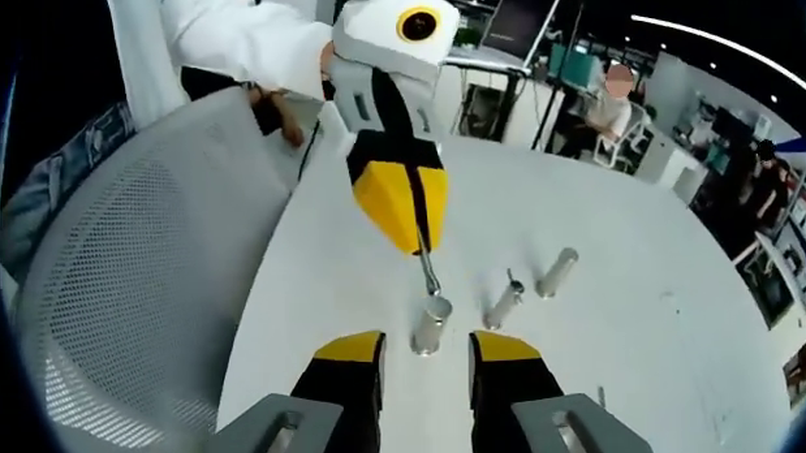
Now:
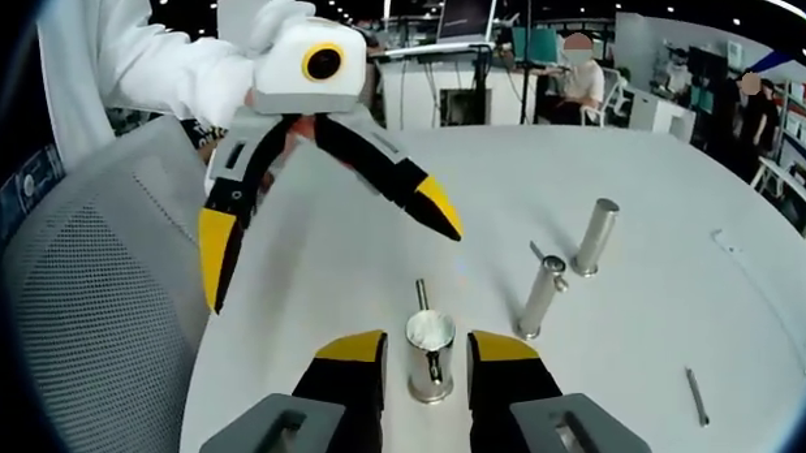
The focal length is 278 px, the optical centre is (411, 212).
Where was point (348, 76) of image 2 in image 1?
moved
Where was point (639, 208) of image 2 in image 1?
[607, 255]
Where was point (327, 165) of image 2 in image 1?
hidden
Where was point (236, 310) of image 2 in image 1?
[283, 266]
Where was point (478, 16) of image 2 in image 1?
[524, 39]
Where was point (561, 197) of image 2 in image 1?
[546, 229]
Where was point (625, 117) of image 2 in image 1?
[639, 154]
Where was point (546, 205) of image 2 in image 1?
[531, 233]
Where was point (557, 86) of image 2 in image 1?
[583, 106]
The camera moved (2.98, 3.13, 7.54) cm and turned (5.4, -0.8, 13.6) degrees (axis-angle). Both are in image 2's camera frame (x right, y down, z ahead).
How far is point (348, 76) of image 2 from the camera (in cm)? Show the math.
Same point in image 1: it moved, so can't triangulate
Depth by eye ≈ 16.2 cm
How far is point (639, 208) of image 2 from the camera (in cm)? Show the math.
Same point in image 1: (607, 255)
Lens distortion: too large to triangulate
Depth by eye ≈ 26.7 cm
